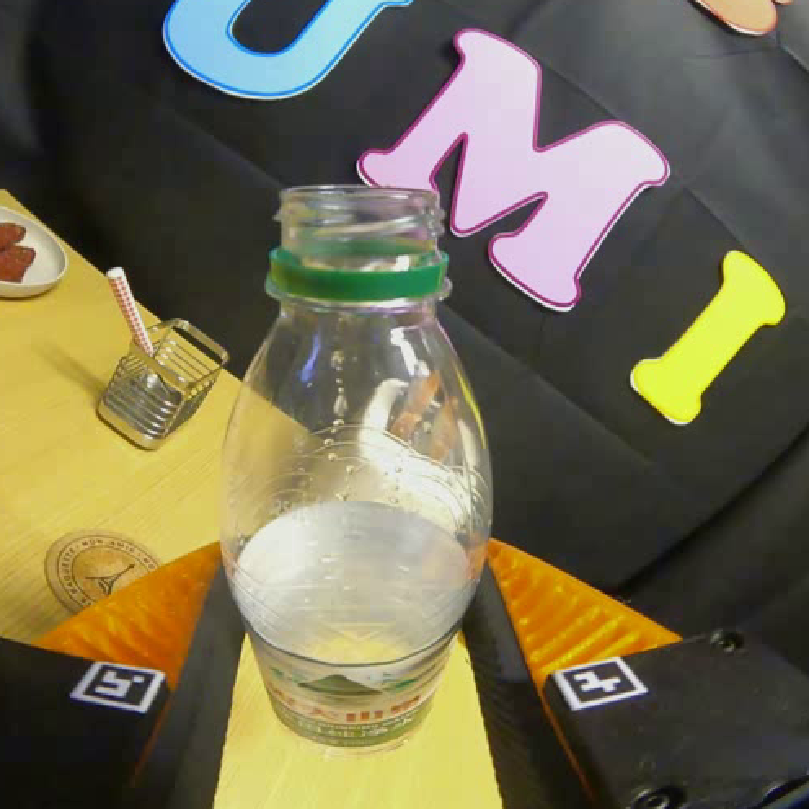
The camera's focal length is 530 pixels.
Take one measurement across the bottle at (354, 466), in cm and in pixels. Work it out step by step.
Real size ≈ 5.4 cm
Opposite edges: (222, 464), (489, 469)
Size in the image = sqrt((489 - 222)^2 + (469 - 464)^2) = 267 px
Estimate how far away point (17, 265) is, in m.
0.581
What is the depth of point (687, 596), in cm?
72.5
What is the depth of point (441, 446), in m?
0.096
